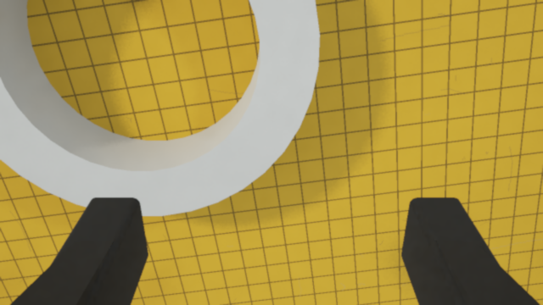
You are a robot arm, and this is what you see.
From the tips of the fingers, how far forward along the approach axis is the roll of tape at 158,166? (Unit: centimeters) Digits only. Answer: 5.4
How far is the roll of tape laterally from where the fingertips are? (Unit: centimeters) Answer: left 3.8
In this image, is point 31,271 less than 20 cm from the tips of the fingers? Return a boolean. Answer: true
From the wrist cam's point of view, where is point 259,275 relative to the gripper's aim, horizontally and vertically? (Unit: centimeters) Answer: left 0.6, then down 8.1
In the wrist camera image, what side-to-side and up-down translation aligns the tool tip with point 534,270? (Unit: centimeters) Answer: right 11.2, then down 8.0
